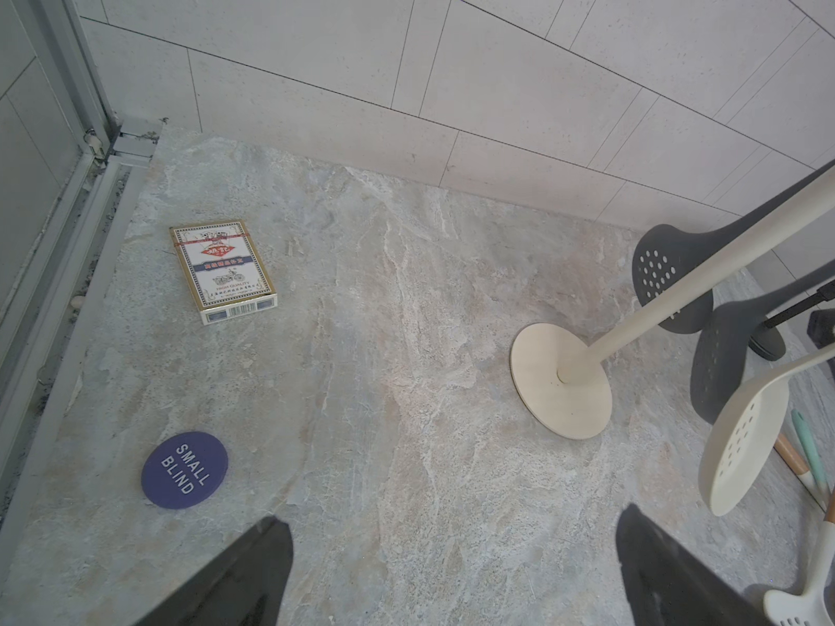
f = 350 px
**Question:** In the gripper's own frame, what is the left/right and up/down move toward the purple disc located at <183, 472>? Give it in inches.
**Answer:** The alignment correction needed for the purple disc located at <183, 472> in the gripper's frame is 7.2 inches left and 3.9 inches down.

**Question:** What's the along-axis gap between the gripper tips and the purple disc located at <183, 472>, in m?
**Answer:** The purple disc located at <183, 472> is 0.107 metres ahead.

